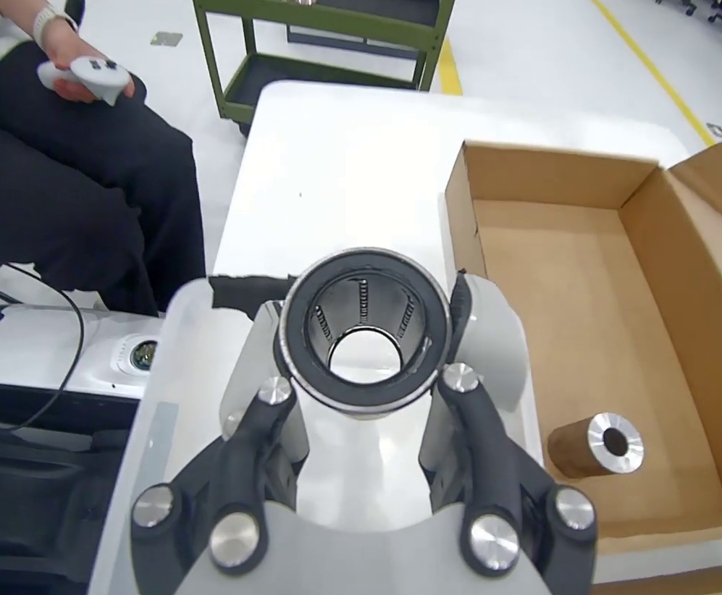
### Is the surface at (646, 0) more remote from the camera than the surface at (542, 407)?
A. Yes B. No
A. Yes

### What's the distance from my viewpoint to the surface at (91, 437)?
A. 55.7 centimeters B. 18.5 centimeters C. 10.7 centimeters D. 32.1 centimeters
A. 55.7 centimeters

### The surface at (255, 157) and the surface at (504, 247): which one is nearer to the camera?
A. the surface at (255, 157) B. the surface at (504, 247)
B. the surface at (504, 247)

